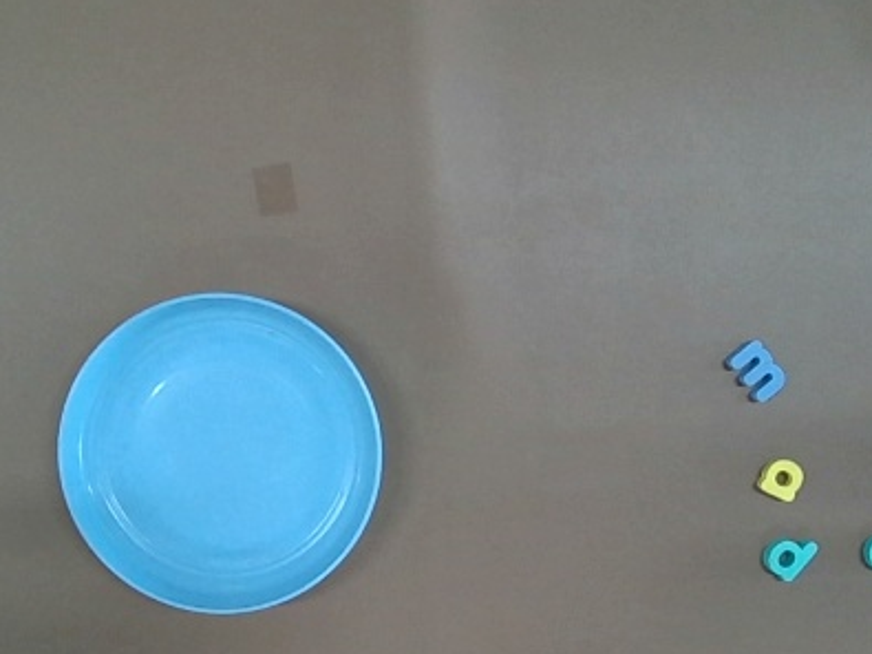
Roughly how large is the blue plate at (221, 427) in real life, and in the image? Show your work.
True size ≈ 19.7 cm
Edge pixels: (58, 454), (380, 454)
Apparent size = 380 − 58 = 322 px
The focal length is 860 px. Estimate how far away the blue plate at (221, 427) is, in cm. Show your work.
Distance from the camera = focal length × true size / apparent size = 860 × 19.7 / 322 = 52.6 cm
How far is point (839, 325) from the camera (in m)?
0.553
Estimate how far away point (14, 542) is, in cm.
55.0
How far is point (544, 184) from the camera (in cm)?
53.9
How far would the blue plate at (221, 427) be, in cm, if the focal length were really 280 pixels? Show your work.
Distance from the camera = focal length × true size / apparent size = 280 × 19.7 / 322 = 17.1 cm
